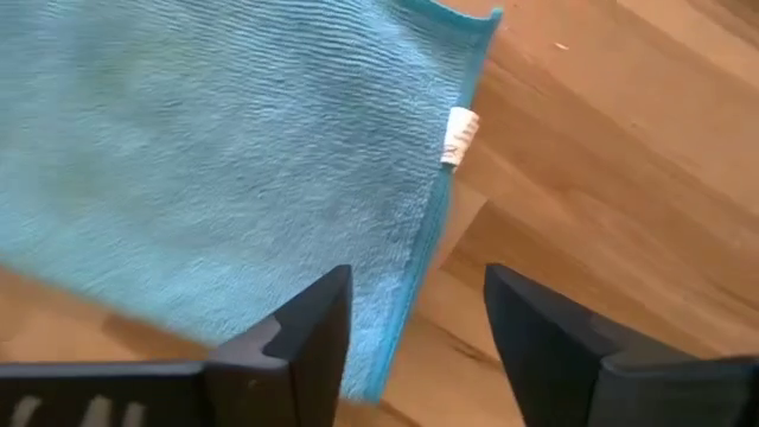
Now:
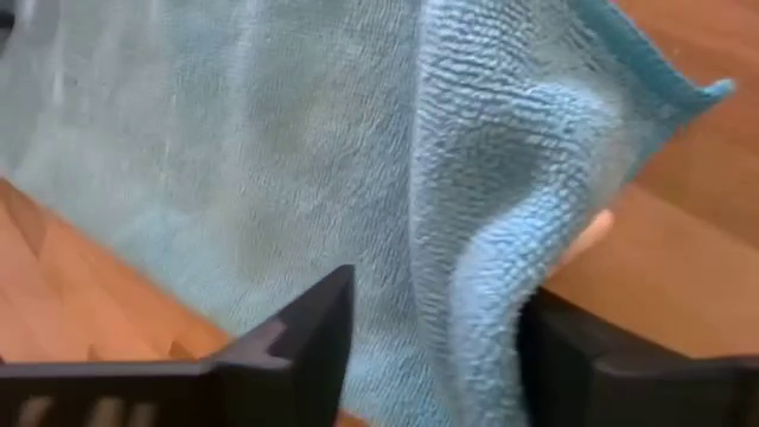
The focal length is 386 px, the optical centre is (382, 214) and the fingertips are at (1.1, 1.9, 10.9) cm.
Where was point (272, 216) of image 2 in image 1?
[90, 156]
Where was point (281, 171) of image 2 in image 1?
[103, 115]
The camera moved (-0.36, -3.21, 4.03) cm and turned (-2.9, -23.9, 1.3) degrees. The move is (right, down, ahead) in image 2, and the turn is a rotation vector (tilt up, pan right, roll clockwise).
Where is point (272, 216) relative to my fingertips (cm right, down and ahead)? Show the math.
Match in image 1: (90, 156)
Lens distortion: small
Corrected for the turn = (90, 156) rotated by (2.9, 23.9, -1.3) degrees = (289, 152)
Parallax in y = 152 − 216 = -64 px
Pixels from centre = 152 − 214 = -62 px
Depth = (focal length × move down − pixels from centre × move ahead) ÷ parallax = (386 × (-3.21) − (-62) × 4.03) ÷ (-64) = (-1239.06 − (-249.86)) ÷ (-64) = -989.2 ÷ (-64) = 15.5 cm
Right of the camera = (x − centre x) × depth ÷ focal length = (272 − 382) × 15.5 ÷ 386 = -4.4 cm
Down from the camera = (y − centre y) × depth ÷ focal length = (216 − 214) × 15.5 ÷ 386 = 0.1 cm
From the fingertips = (right, down, depth) − fingertips = (-4.4, 0.1, 15.5) − (1.1, 1.9, 10.9) = (-5.5, -1.8, 4.6) cm
Is that point where the fingertips would close? no
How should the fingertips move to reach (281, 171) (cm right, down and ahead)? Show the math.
Match in image 1: (103, 115)
Lens distortion: small
Corrected for the turn = (103, 115) rotated by (2.9, 23.9, -1.3) degrees = (297, 117)
Parallax in y = 117 − 171 = -54 px
Pixels from centre = 117 − 214 = -97 px
Depth = (focal length × move down − pixels from centre × move ahead) ÷ parallax = (386 × (-3.21) − (-97) × 4.03) ÷ (-54) = (-1239.06 − (-390.91)) ÷ (-54) = -848.15 ÷ (-54) = 15.7 cm
Right of the camera = (x − centre x) × depth ÷ focal length = (281 − 382) × 15.7 ÷ 386 = -4.1 cm
Down from the camera = (y − centre y) × depth ÷ focal length = (171 − 214) × 15.7 ÷ 386 = -1.7 cm
From the fingertips = (right, down, depth) − fingertips = (-4.1, -1.7, 15.7) − (1.1, 1.9, 10.9) = (-5.2, -3.6, 4.8) cm
Is that point where the fingertips would close? no
